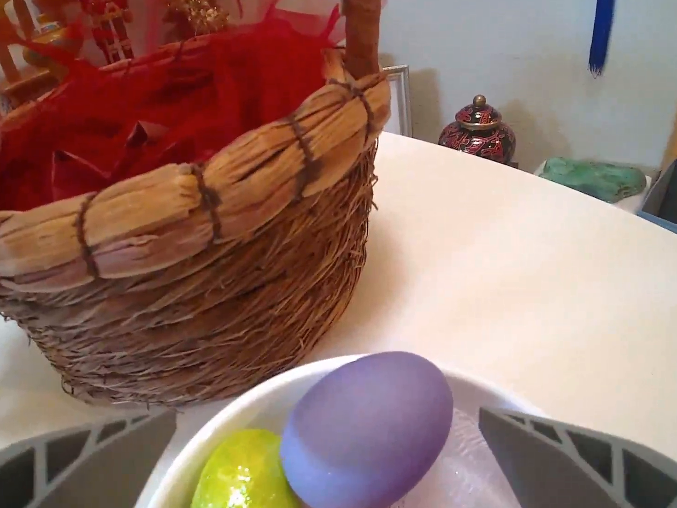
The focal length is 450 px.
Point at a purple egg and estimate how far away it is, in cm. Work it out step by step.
Position in the image: (366, 431)
Opposite edges: (296, 492), (440, 371)
Span in pixels = √((440 − 296)² + (492 − 371)²) = 188 px
Actual span ≈ 5.3 cm
Depth = focal length × actual span / span in pixels = 450 × 5.3 / 188 = 12.7 cm
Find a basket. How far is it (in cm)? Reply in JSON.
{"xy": [173, 285], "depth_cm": 15.8}
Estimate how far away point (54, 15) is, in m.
1.059
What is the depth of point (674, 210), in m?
1.219
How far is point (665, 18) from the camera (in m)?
0.938
